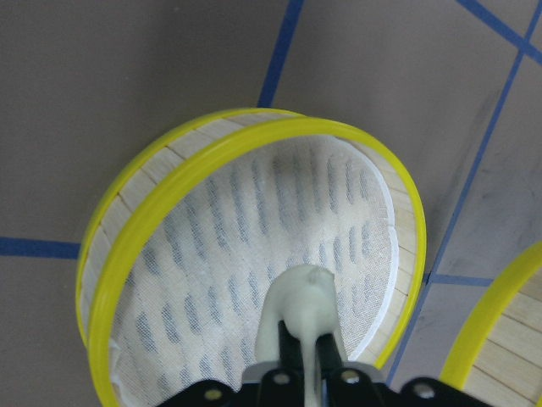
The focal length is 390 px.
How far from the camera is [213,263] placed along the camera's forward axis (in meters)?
0.232

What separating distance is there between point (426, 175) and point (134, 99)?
0.827 feet

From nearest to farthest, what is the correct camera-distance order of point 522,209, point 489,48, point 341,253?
1. point 341,253
2. point 489,48
3. point 522,209

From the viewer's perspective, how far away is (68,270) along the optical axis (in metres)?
0.222

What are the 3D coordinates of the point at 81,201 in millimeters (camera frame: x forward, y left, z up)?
(214, 106, 1)

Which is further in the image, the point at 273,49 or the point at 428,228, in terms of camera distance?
the point at 428,228

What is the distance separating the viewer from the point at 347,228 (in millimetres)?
276

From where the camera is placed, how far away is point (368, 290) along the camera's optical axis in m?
0.300

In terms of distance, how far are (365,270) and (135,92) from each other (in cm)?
19.9

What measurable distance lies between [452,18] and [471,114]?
0.089 meters

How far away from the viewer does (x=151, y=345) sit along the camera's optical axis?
0.226 meters

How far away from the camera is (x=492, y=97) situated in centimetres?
35.9

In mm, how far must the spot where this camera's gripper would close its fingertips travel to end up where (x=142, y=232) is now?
83

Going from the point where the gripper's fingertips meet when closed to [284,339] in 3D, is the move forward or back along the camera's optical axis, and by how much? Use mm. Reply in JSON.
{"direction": "back", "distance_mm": 19}

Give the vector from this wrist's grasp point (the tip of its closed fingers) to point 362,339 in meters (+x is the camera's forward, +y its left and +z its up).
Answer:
(0.148, -0.058, -0.049)

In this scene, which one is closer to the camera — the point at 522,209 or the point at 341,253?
the point at 341,253

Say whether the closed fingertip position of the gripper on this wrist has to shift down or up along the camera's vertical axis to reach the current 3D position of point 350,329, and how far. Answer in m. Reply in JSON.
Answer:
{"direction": "down", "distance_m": 0.038}

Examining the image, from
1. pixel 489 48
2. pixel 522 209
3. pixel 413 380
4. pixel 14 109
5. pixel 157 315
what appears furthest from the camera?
pixel 522 209

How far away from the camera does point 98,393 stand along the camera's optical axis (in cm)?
18.9

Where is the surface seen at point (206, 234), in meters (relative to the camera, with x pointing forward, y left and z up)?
(0.225, 0.039, -0.018)

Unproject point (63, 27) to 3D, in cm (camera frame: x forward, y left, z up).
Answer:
(18.6, 10.1, 8.3)

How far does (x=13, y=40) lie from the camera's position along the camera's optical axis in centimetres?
17.8

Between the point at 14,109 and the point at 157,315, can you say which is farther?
the point at 157,315

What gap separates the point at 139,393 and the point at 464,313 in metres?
0.378

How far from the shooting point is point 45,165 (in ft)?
0.657

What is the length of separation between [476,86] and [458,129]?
0.039 m

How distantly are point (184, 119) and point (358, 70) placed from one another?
0.427 ft
